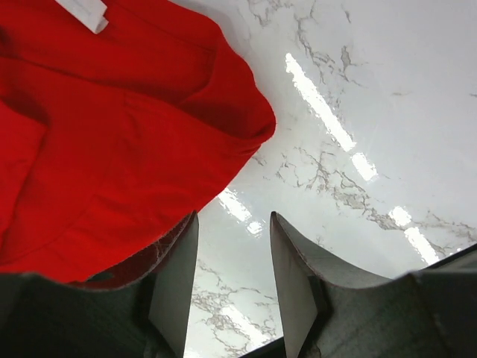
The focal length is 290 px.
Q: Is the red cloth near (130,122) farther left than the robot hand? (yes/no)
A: yes
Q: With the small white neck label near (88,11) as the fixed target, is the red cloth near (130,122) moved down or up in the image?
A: up
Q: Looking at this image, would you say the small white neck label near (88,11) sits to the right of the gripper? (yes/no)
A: no
